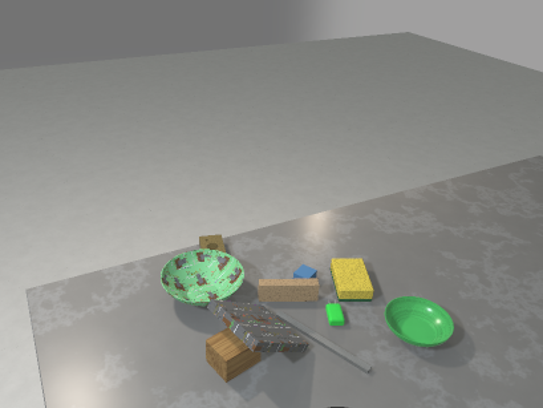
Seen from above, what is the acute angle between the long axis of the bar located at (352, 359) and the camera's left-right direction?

About 40 degrees.

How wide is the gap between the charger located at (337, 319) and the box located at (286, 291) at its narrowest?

About 2.1 cm.

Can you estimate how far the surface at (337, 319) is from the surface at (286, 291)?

About 11.7 cm.

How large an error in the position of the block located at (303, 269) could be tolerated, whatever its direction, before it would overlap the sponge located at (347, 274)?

About 3.6 cm.

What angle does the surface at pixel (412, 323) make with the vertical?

About 88 degrees.

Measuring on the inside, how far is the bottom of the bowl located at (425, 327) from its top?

About 3.1 cm.

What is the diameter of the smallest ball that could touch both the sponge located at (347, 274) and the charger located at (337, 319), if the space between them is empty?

About 1.3 cm.

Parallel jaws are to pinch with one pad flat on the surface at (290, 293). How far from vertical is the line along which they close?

About 89 degrees.

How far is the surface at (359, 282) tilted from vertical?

About 90 degrees.

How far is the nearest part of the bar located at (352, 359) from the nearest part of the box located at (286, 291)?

About 3.4 cm.

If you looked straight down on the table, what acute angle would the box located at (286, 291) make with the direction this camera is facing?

About 84 degrees.

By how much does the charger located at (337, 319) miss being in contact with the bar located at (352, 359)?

About 3.9 cm.

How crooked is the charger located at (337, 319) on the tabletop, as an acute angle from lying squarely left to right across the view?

About 86 degrees.

